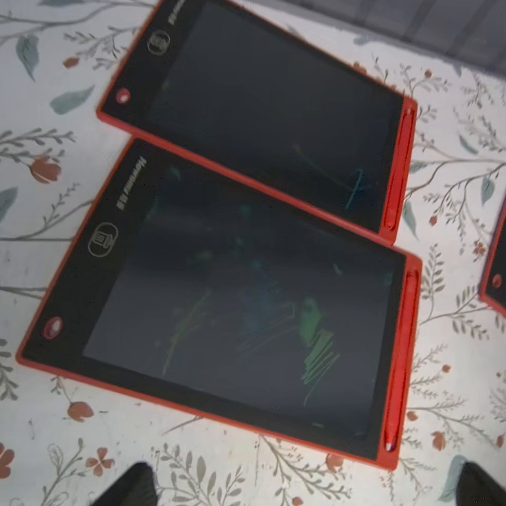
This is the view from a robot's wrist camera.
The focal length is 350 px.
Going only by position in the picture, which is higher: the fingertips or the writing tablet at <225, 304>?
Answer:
the writing tablet at <225, 304>
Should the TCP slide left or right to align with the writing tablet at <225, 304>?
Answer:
left
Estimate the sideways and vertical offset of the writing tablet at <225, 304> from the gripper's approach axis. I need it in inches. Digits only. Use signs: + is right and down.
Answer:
[-1.9, 0.9]
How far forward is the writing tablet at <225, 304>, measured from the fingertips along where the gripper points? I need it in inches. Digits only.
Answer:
4.9
